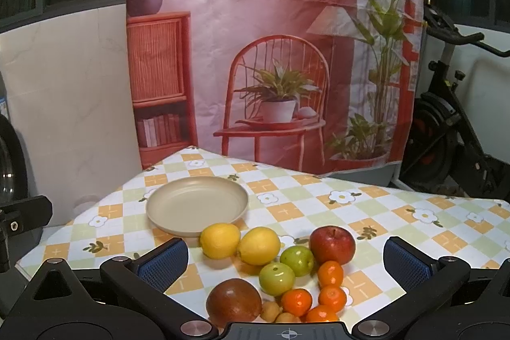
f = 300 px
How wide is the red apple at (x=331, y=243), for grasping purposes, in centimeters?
6.6 centimeters
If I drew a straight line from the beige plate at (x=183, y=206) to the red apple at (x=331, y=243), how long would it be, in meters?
My estimate is 0.304 meters.
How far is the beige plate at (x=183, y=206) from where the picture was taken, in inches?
About 22.1 inches.
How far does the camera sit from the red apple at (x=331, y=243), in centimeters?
I'd estimate 41.3 centimeters.
